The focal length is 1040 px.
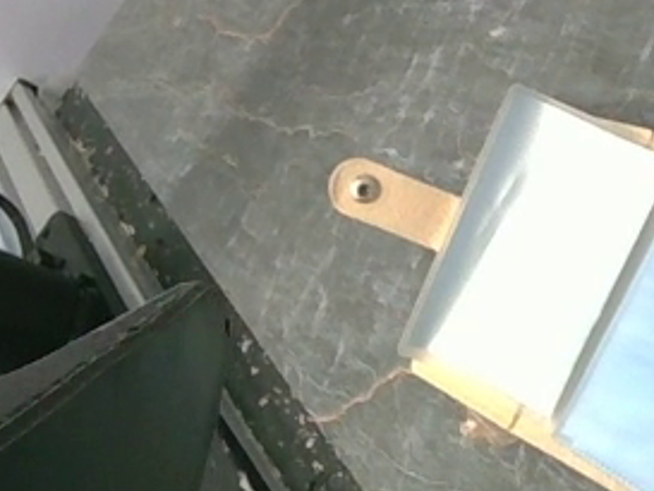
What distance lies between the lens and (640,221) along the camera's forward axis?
304 millimetres

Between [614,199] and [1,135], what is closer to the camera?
[614,199]

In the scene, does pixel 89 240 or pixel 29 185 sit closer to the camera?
pixel 89 240

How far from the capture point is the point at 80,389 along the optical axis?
11.0 centimetres

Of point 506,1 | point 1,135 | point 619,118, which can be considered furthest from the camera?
point 1,135

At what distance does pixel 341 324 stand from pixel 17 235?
11.90 inches

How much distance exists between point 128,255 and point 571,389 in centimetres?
31.6

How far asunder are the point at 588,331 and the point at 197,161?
0.30 meters

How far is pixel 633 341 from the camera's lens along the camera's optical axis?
28.6cm

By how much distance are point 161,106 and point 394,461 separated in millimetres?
321

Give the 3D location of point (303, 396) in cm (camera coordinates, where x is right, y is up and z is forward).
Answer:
(-0.7, -5.7, 40.9)

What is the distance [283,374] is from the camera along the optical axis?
42.3cm

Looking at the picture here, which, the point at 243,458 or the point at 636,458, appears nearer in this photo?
the point at 636,458

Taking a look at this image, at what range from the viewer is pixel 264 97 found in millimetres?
526

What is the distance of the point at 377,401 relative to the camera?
37.5 cm

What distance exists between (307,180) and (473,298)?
0.15 metres

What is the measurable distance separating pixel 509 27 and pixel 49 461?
0.33m

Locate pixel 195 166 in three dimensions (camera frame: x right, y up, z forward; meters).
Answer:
(-0.064, 0.041, 0.550)

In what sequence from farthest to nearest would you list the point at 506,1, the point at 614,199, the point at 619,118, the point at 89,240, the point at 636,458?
the point at 89,240 → the point at 506,1 → the point at 619,118 → the point at 614,199 → the point at 636,458

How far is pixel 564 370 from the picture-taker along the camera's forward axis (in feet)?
1.00

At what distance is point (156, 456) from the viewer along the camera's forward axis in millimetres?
130

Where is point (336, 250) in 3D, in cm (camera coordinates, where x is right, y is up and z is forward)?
(0.6, -0.2, 43.0)

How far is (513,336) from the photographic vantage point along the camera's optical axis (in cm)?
32.4
